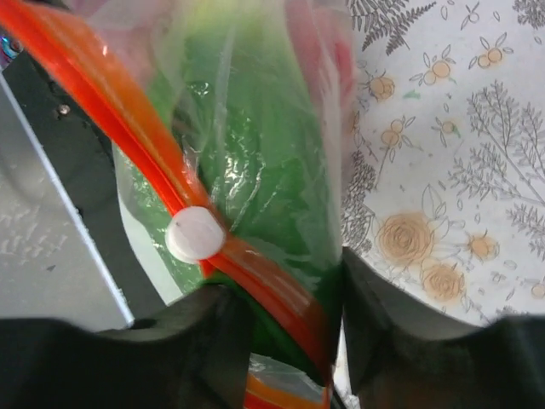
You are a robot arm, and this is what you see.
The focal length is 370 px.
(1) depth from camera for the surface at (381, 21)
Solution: 27.4 centimeters.
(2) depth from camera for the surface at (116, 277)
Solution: 35.0 centimeters.
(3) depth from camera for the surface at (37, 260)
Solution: 38.1 centimeters.
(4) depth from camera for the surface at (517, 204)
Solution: 24.6 centimeters.
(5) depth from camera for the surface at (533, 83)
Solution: 24.2 centimeters.
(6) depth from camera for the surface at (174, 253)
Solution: 11.1 centimeters.
